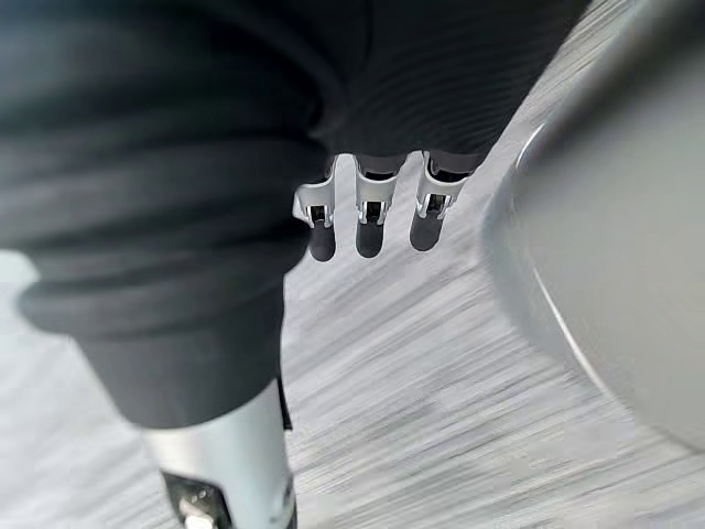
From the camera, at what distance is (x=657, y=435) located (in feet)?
1.418

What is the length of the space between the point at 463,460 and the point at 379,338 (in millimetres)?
235

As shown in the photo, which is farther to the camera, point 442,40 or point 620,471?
point 620,471

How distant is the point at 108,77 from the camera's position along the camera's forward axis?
0.040 meters

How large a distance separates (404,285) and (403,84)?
52.9 cm

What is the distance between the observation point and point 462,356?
21.52 inches

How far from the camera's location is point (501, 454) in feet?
1.700

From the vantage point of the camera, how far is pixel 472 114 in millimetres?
84

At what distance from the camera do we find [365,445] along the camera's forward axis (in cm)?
61.9

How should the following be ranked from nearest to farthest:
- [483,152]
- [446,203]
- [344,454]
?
1. [483,152]
2. [446,203]
3. [344,454]

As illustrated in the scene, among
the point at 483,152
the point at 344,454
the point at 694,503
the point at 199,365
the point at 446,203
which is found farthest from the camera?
the point at 344,454

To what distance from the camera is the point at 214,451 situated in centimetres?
6.4

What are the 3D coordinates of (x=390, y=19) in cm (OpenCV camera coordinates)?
(0.8, -4.4, 5.7)

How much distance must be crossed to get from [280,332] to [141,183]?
39mm

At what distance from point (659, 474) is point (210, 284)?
63.1cm

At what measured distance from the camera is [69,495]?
106.6 cm

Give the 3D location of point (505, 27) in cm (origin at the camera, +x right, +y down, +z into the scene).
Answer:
(3.0, -4.7, 6.2)

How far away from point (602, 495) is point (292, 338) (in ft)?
1.799

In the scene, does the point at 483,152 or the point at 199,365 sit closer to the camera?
the point at 199,365

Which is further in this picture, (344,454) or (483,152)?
(344,454)

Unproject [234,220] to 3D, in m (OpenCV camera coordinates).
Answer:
(-0.018, -0.009, 0.054)

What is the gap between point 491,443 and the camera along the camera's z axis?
1.723 feet

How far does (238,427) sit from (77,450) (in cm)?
137.1
